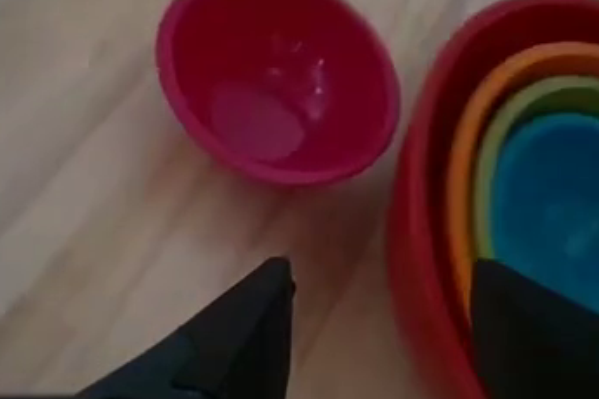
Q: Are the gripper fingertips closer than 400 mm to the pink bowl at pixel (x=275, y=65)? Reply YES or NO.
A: YES
